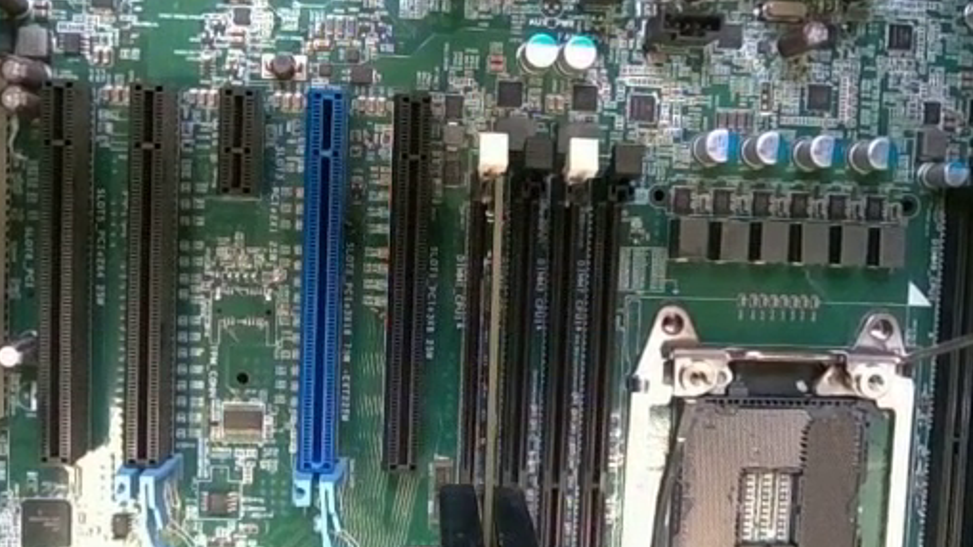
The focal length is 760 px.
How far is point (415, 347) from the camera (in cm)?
18.3
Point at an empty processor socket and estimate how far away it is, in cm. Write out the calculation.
Position in the image: (773, 473)
Edges: (627, 457), (908, 472)
Apparent span = sqrt((908 - 627)**2 + (472 - 457)**2) = 281 px
True span ~ 7.6 cm
Depth = focal length * true span / apparent span = 760 * 7.6 / 281 = 20.6 cm
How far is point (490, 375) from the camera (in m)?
0.182
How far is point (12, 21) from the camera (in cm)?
17.8
